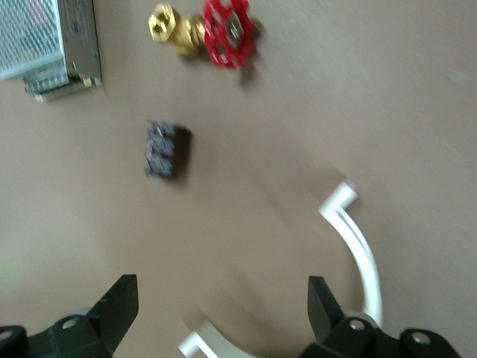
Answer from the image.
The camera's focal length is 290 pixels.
Question: If the photo were rotated 180 degrees, which side of the red-handled brass valve would the white curved bracket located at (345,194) be on, right or left? Answer in JSON.
Answer: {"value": "left"}

Question: In a left-right flipped copy of this picture, which side would the white curved bracket be on relative to the red-handled brass valve, left or right? Answer in JSON.
Answer: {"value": "left"}

